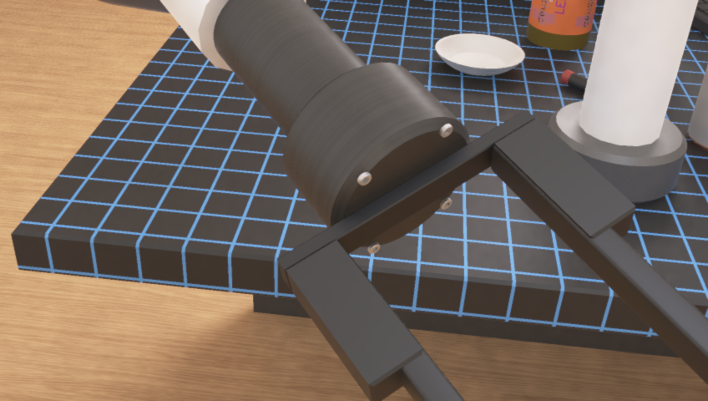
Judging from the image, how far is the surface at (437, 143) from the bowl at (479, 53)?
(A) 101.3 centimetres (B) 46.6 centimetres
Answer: (B)
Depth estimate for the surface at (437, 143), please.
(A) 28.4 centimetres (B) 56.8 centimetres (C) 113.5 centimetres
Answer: (A)
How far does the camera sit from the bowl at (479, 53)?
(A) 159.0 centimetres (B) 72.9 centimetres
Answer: (B)
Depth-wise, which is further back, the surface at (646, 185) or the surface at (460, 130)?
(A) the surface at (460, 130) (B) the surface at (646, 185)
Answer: (B)
